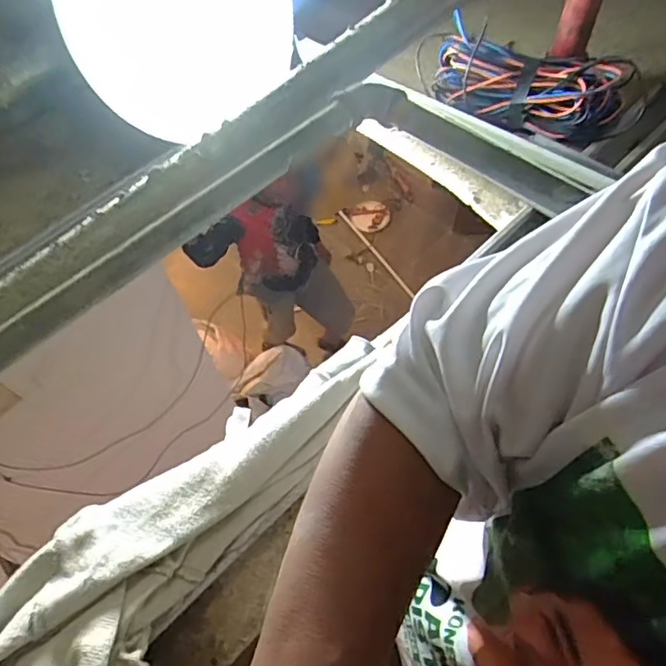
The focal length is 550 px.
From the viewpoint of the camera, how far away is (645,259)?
0.199m

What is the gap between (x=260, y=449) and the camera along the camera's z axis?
0.486m

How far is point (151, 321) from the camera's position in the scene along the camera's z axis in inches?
54.41

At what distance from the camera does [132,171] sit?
0.699 m

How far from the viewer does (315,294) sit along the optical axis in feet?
8.718

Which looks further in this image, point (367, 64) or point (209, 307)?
point (209, 307)

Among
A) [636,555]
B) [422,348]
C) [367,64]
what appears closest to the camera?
[636,555]

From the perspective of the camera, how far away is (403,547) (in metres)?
0.273

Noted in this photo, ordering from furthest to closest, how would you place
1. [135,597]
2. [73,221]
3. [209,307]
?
[209,307]
[73,221]
[135,597]

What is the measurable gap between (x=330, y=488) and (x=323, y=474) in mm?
18

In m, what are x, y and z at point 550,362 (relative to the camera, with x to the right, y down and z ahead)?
(0.092, 0.013, 0.233)

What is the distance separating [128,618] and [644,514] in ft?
1.267

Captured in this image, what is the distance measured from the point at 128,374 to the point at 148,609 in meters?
0.958

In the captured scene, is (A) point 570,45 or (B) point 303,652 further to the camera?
(A) point 570,45

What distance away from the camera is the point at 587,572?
0.215 metres

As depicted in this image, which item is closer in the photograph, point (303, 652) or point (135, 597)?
point (303, 652)

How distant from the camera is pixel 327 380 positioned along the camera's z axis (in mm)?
526

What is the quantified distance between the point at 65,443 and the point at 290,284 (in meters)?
1.335

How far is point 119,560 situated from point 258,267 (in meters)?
1.897

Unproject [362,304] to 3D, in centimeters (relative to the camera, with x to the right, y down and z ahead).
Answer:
(14.9, -14.3, 283.0)

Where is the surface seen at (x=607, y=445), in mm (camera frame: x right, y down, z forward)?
(106, 44, 212)

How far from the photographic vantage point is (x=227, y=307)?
254.4 centimetres

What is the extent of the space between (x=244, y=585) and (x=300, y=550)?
0.802ft
